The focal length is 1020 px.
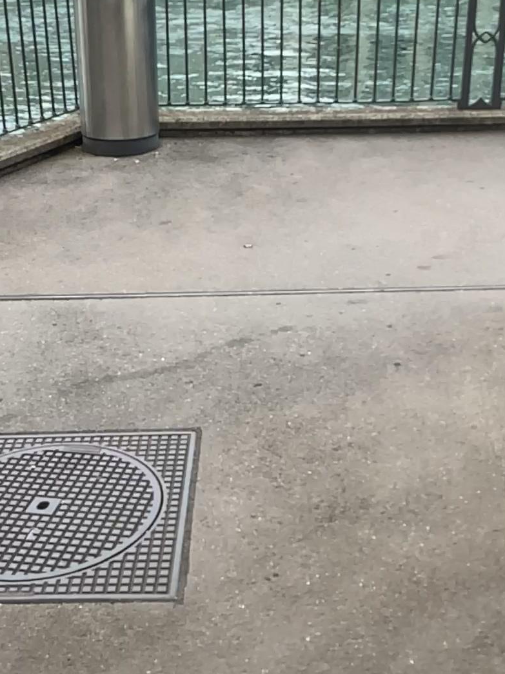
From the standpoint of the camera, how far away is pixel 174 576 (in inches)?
101

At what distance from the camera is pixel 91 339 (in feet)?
12.6

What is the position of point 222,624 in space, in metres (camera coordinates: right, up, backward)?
(-0.07, -0.66, -2.40)

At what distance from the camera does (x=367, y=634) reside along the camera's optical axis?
7.71 ft

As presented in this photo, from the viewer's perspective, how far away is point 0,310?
411 cm

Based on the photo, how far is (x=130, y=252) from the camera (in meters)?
4.70

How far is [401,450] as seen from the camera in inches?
121

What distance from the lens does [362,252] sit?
4624mm

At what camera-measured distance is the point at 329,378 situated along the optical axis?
350 cm

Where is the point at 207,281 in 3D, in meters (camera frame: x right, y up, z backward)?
(-0.19, 0.24, -4.35)

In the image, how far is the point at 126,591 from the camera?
8.30 feet

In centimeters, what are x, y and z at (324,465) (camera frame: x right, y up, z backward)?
(21, -37, -301)
